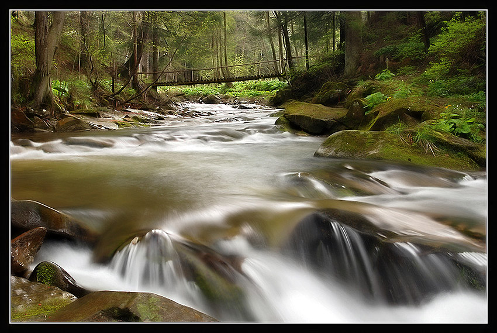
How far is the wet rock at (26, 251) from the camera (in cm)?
210.4
